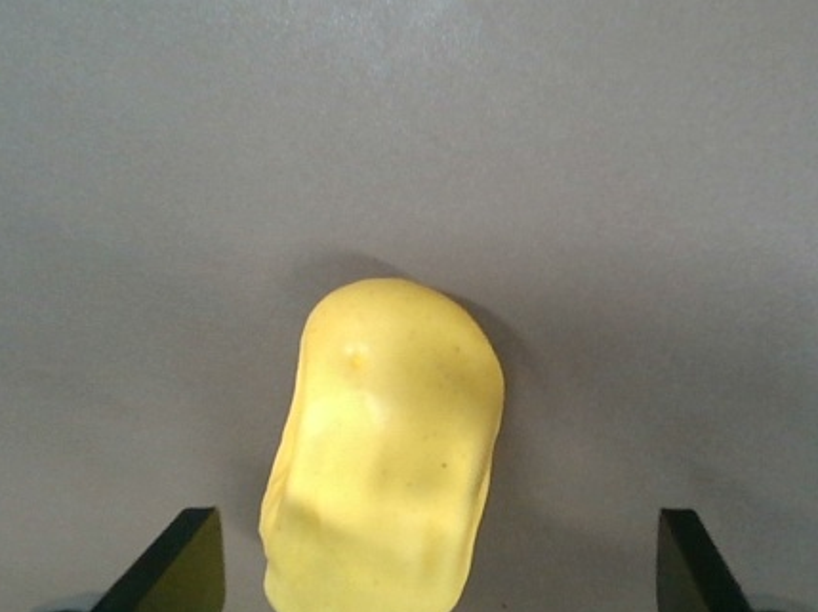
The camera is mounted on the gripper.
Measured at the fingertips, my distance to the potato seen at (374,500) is 20 mm.
